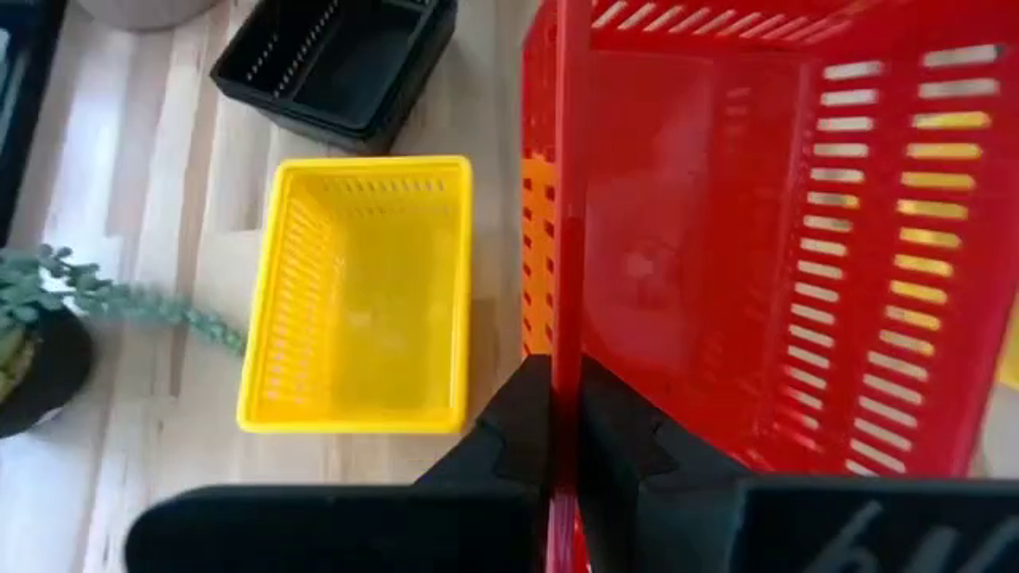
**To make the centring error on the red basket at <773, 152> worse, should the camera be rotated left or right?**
left

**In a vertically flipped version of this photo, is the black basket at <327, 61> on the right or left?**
left

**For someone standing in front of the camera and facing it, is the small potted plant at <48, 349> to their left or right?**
right

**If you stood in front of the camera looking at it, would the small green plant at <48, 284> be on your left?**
no

